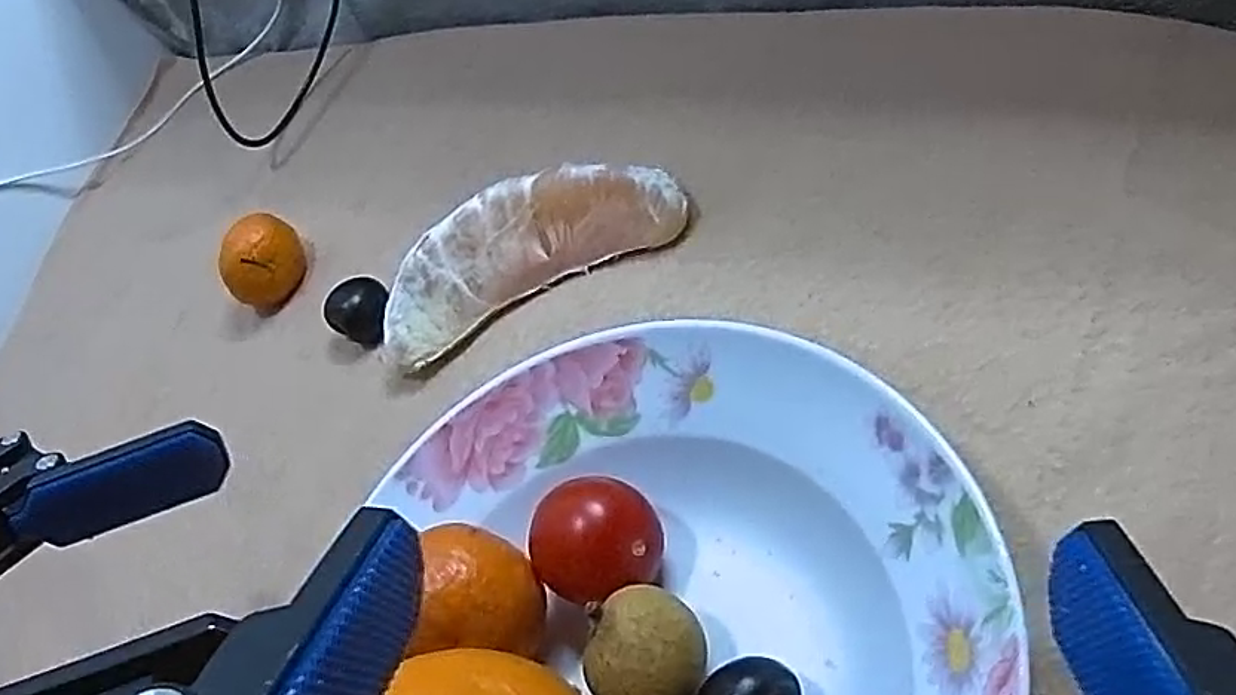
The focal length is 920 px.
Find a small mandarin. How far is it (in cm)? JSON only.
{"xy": [486, 593], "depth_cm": 19.3}
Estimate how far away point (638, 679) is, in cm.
17.7
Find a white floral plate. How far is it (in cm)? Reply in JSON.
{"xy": [872, 474], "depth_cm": 18.6}
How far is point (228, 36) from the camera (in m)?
0.494
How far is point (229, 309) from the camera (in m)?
0.354
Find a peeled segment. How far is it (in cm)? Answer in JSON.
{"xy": [531, 251], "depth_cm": 28.6}
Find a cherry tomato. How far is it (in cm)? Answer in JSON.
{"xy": [593, 536], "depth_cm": 19.9}
